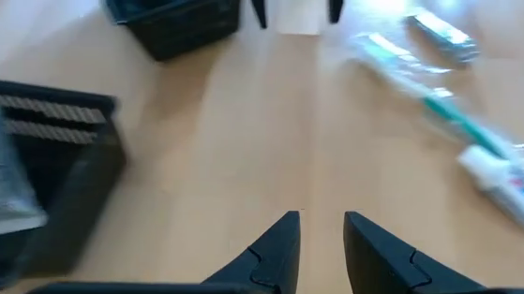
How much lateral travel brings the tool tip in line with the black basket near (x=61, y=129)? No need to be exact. Should be 0.17 metres left.
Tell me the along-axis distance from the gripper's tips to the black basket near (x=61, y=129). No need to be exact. Roughly 0.11 metres ahead of the tips.
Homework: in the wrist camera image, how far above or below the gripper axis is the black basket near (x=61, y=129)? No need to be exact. It's 0.01 metres up.
